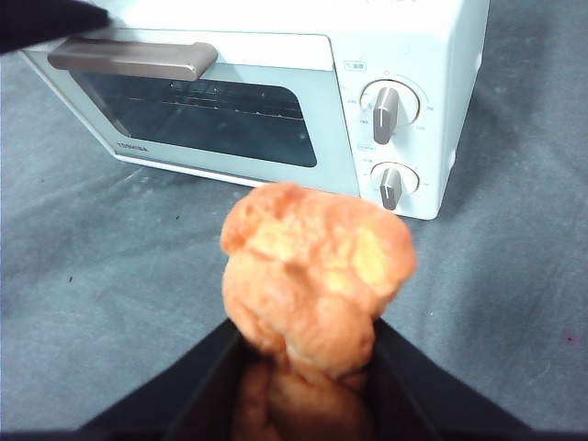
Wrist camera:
Comparing how far the bread located at (317, 277) and the spot at pixel (398, 185) are from the camera, the farther is the spot at pixel (398, 185).
Comparing how far the spot at pixel (339, 370) and the spot at pixel (505, 89) are from the camera, the farther is the spot at pixel (505, 89).
Comparing how far the spot at pixel (292, 332) and the spot at pixel (102, 360) are from the camera, the farther is the spot at pixel (102, 360).
Comparing how far the spot at pixel (268, 398) and the spot at pixel (215, 297) are from the camera, the farther is the spot at pixel (215, 297).
